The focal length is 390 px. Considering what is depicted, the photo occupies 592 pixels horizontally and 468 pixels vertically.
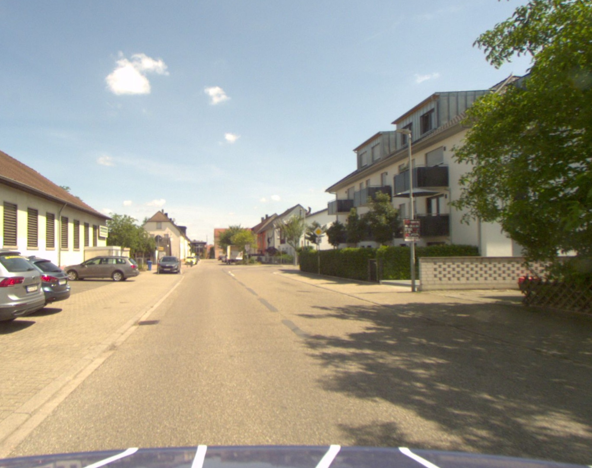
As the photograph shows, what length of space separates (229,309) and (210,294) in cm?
384

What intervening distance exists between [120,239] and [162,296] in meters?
29.2

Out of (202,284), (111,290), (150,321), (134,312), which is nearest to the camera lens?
(150,321)

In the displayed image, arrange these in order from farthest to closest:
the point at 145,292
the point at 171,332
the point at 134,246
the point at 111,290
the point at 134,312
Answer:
1. the point at 134,246
2. the point at 111,290
3. the point at 145,292
4. the point at 134,312
5. the point at 171,332

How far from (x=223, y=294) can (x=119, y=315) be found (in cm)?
733

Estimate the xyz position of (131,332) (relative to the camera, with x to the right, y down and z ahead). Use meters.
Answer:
(-3.59, 2.18, 8.16)

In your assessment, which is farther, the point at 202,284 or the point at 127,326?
the point at 202,284

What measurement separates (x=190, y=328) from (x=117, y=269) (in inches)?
595

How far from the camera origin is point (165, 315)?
10.5 meters

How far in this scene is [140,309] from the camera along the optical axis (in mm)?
11238

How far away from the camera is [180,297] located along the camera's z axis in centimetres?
1491

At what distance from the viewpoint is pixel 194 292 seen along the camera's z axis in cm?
1668

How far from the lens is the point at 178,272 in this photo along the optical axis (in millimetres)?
31411

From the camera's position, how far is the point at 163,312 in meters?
10.9

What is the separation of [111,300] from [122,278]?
889 cm

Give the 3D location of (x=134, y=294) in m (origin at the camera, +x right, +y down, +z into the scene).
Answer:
(-6.52, 2.48, 15.16)

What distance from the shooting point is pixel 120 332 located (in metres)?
7.77

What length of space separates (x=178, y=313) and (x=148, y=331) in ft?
9.79

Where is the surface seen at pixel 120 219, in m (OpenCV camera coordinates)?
(-19.67, -1.71, 41.87)

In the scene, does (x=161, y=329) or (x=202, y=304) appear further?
(x=202, y=304)

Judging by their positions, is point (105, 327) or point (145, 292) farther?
point (145, 292)

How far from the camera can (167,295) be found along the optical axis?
15400mm

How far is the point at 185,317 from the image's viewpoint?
1005 centimetres
